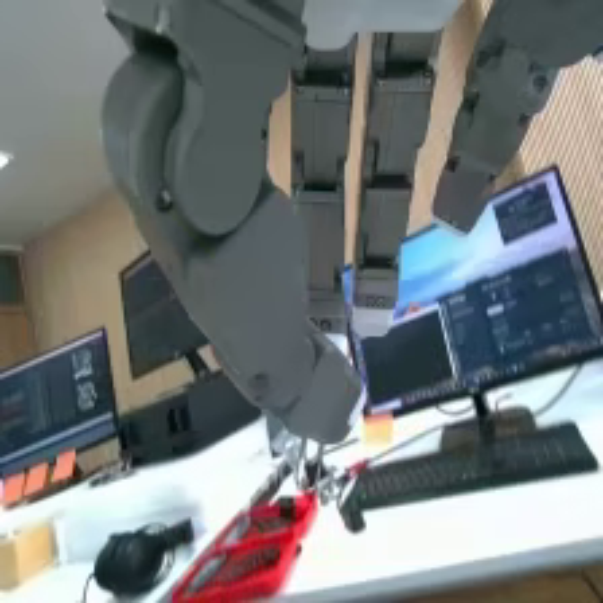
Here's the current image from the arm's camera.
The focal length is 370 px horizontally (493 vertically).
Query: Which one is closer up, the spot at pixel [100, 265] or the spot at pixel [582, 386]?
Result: The spot at pixel [582, 386].
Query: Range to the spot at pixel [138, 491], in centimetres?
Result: 100.2 cm.
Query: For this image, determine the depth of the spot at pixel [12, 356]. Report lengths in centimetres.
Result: 353.5 cm.
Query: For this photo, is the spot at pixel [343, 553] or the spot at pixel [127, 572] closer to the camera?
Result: The spot at pixel [343, 553].
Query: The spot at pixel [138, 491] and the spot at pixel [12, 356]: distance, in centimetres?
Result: 347.6 cm.
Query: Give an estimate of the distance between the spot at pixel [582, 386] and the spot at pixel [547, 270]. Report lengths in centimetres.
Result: 27.6 cm.
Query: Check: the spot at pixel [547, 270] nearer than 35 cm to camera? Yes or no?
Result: No.
